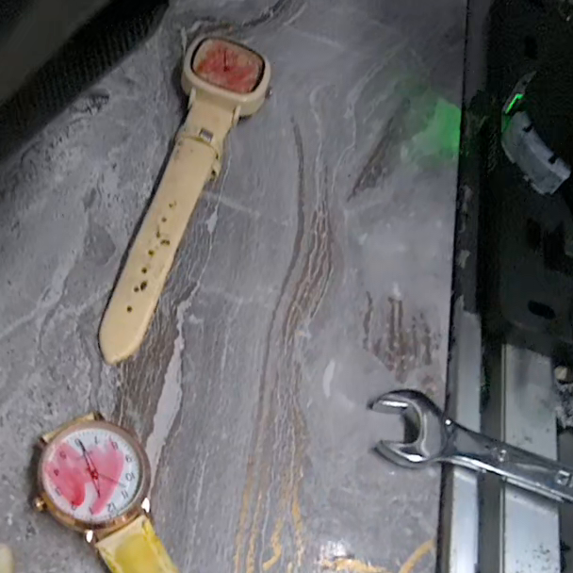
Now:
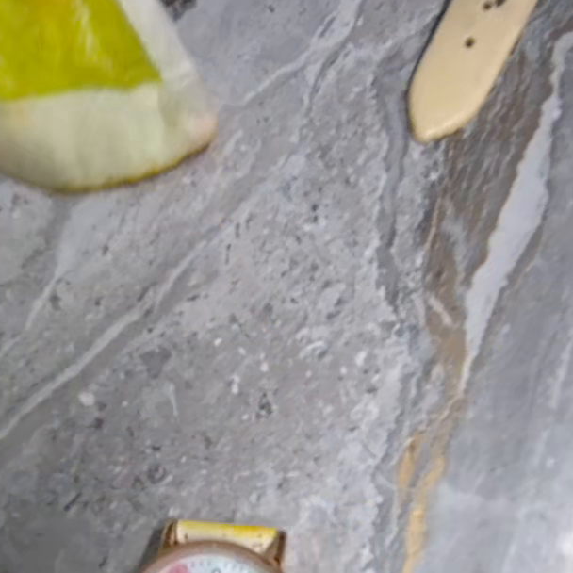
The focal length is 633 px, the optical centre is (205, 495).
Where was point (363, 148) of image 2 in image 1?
[75, 368]
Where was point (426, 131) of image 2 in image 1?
[111, 357]
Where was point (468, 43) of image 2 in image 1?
[129, 309]
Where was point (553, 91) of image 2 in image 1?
[179, 334]
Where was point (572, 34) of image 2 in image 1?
[186, 302]
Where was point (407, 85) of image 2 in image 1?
[97, 330]
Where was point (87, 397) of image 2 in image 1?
out of view
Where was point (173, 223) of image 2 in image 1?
out of view
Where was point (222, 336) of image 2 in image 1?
out of view
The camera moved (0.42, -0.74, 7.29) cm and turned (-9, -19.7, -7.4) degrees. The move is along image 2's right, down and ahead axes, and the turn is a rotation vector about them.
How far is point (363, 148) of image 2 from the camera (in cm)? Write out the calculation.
Same point in image 1: (75, 368)
Lens distortion: small, but non-square pixels can throw off triangulation
Depth by eye ~ 12.2 cm
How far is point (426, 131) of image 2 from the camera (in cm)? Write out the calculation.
Same point in image 1: (111, 357)
Lens distortion: small, but non-square pixels can throw off triangulation
Depth by eye ~ 12.0 cm
